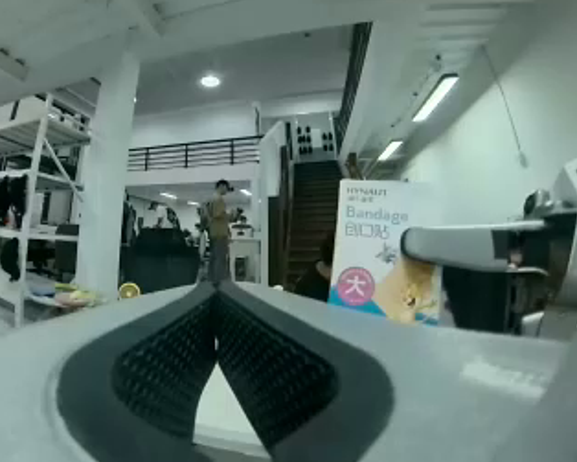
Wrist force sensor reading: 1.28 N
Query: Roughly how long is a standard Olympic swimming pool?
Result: An Olympic swimming pool is 50 metres long.
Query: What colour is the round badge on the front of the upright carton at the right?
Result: Pink
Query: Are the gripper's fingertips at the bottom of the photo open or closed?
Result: Closed, or nearly so
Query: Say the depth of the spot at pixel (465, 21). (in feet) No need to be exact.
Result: 7
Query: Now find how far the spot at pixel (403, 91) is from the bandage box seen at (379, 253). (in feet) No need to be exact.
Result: 13
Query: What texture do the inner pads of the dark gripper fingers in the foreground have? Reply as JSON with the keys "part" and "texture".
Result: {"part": "gripper finger pads", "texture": "grid of small bumps or holes"}
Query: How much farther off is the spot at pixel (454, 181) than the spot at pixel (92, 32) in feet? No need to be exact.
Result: 7
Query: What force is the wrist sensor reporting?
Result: 1.28 N
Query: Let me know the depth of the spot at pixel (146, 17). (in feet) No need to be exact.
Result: 5
